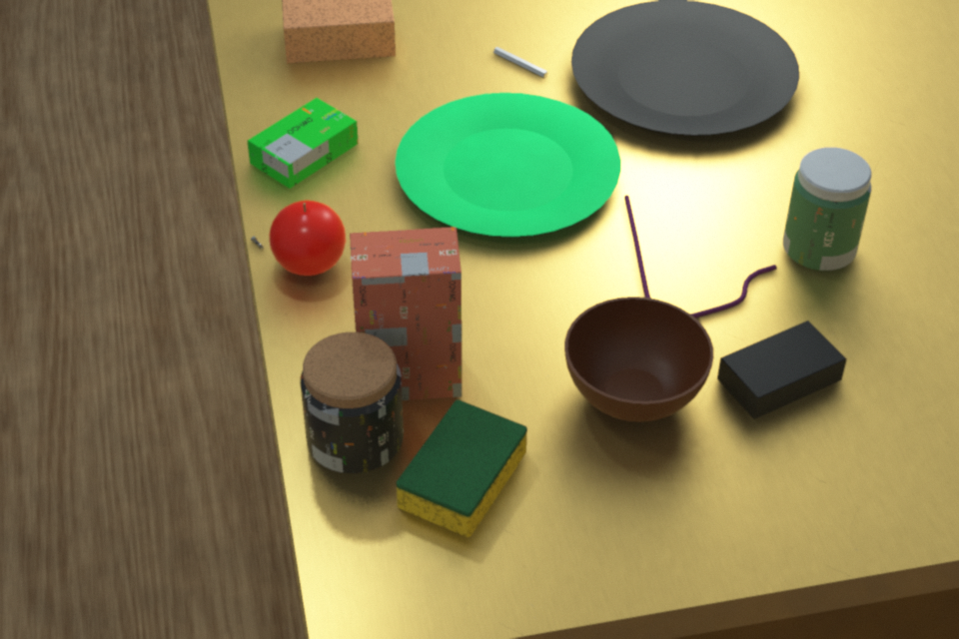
**please estimate depth for the sponge at (462, 467)
[meters]**
1.41

**Need to know the nearer one: the spot at (328, 66) or the bowl at (637, 357).**
bowl at (637, 357)

**I'm trying to figure out how much farther back the spot at (196, 360) is than the spot at (289, 57). Any idea? [meters]**
0.74

**Find the depth of the spot at (278, 295). [meters]**
1.61

**The spot at (666, 24) is how far from the camera? [meters]**
1.94

